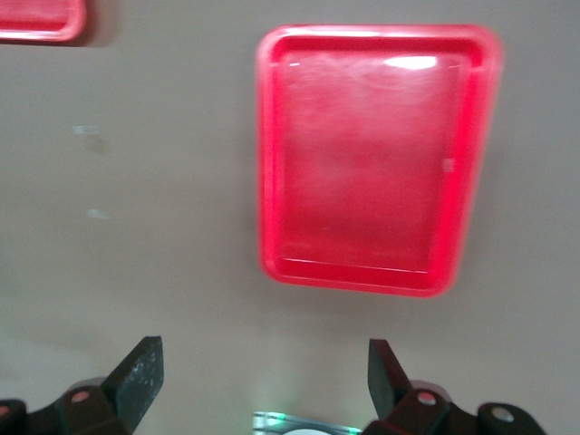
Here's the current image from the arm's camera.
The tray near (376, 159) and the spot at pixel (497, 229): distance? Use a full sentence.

The vector from the tray near (376, 159) to the spot at pixel (497, 229) has a length of 18.7 centimeters.

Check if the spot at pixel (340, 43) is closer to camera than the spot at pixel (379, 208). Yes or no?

yes

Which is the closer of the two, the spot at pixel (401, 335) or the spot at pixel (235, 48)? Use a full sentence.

In this photo, of the spot at pixel (401, 335) and the spot at pixel (235, 48), the one closer to the camera is the spot at pixel (235, 48).

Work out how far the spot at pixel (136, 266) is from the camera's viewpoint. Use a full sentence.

The scene depth at the spot at pixel (136, 266) is 58.3 centimeters.

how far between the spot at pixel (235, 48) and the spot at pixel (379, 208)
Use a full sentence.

The vector from the spot at pixel (235, 48) to the spot at pixel (379, 208) has a length of 28.0 centimeters.

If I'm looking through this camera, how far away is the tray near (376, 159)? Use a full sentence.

The camera is separated from the tray near (376, 159) by 45.8 centimeters.

